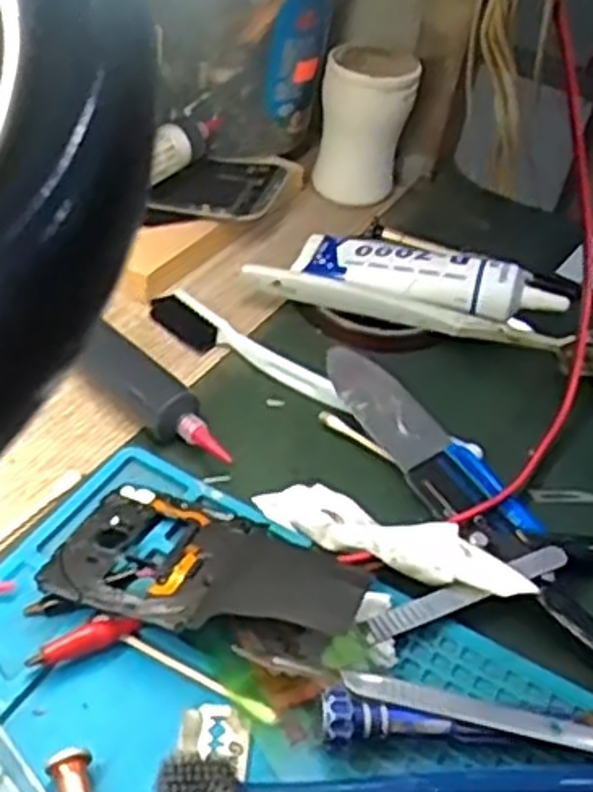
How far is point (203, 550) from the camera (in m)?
0.318
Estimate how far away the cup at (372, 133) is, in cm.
55.1
